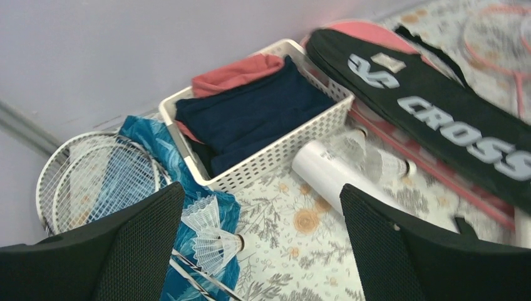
<question>The white shuttlecock located at x=218, y=244 vs the blue cloth located at x=238, y=119, which is nearer the lens?</question>
<answer>The white shuttlecock.</answer>
<question>open gripper how much for the white shuttlecock located at x=218, y=244?</question>
<answer>Close to 59 mm.</answer>
<question>Work out how far the blue cloth located at x=238, y=119 is from the white shuttlecock located at x=218, y=244.</question>
<answer>Close to 216 mm.</answer>
